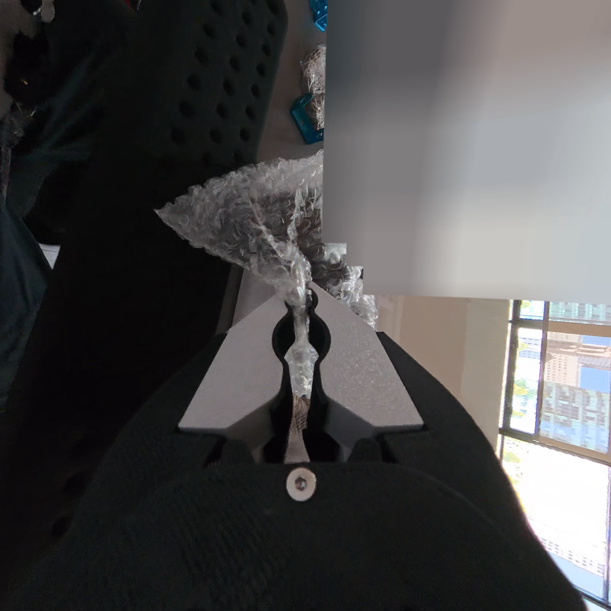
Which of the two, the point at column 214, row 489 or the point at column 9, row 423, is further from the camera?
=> the point at column 9, row 423
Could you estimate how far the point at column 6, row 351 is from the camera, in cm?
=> 24.9 centimeters
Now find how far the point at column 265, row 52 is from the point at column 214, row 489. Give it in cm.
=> 32.1 centimeters
